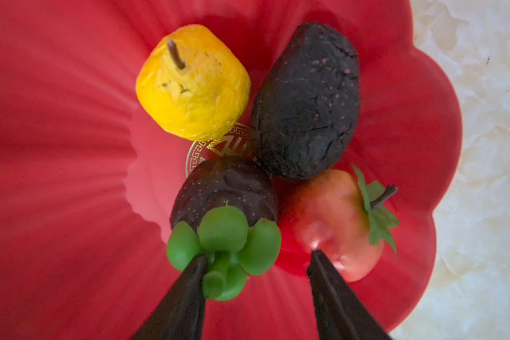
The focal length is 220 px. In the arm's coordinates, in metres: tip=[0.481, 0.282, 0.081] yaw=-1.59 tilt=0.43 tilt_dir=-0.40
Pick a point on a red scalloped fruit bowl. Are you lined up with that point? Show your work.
Red scalloped fruit bowl: pixel (69, 166)
Going straight down, the gripper lands at: (260, 266)
Error right in the image: about -0.097 m
Error up in the image: about 0.035 m
Image right, in the arm's axes = (cos(yaw), sin(yaw)) = (cos(-1.59), sin(-1.59)) = (-0.019, -1.000)
Image up, in the arm's axes = (-sin(yaw), cos(yaw)) = (1.000, -0.019)
Move = error right * image right + error up * image up = -0.097 * (-0.019, -1.000) + 0.035 * (1.000, -0.019) = (0.037, 0.096) m
New position = tip + move = (0.481, 0.282) + (0.037, 0.096) = (0.518, 0.378) m
Distance to move = sqrt(0.037^2 + 0.096^2) = 0.103 m
Lined up (within 0.02 m)? 0.103 >= 0.02, so no
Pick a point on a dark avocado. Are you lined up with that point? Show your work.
Dark avocado: pixel (306, 103)
Going straight down, the gripper lands at: (260, 266)
Error right in the image: about 0.022 m
Error up in the image: about 0.066 m
Image right, in the arm's axes = (cos(yaw), sin(yaw)) = (cos(-1.59), sin(-1.59)) = (-0.019, -1.000)
Image up, in the arm's axes = (-sin(yaw), cos(yaw)) = (1.000, -0.019)
Move = error right * image right + error up * image up = 0.022 * (-0.019, -1.000) + 0.066 * (1.000, -0.019) = (0.066, -0.023) m
New position = tip + move = (0.481, 0.282) + (0.066, -0.023) = (0.547, 0.259) m
Distance to move = sqrt(0.066^2 + (-0.023)^2) = 0.070 m
Lined up (within 0.02 m)? 0.070 >= 0.02, so no
